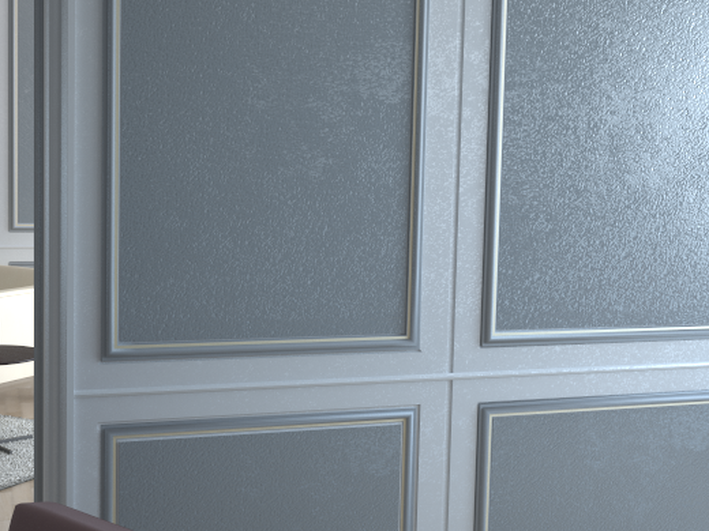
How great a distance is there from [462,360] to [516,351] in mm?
160

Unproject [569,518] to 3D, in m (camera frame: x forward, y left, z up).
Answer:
(3.46, -0.62, -0.73)

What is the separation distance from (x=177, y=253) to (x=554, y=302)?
105 cm

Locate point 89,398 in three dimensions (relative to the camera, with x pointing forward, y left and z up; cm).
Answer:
(304, 64, -32)

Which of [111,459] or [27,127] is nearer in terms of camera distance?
[111,459]

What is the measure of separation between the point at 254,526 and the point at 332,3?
136cm

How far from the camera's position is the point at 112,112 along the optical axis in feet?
9.72

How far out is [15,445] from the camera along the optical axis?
5.04 metres

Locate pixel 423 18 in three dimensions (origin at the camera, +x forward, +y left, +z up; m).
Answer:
(3.15, -0.18, 0.65)

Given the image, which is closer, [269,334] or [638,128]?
[269,334]

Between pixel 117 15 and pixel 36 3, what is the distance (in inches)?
12.0

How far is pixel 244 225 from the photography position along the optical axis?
3097 millimetres

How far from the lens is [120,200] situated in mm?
3010

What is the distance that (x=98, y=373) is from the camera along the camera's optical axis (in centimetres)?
304

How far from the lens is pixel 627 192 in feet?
11.1

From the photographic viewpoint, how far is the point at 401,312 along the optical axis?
10.6 ft

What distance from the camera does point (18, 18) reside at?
6.36 meters

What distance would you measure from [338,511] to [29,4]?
4.03m

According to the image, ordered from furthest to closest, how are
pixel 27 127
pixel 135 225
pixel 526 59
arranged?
pixel 27 127, pixel 526 59, pixel 135 225

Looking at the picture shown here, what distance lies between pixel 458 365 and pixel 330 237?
0.51 meters

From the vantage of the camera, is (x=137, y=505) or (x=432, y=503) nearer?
(x=137, y=505)

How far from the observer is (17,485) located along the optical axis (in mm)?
4544

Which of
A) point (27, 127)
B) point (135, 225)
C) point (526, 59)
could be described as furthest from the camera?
point (27, 127)
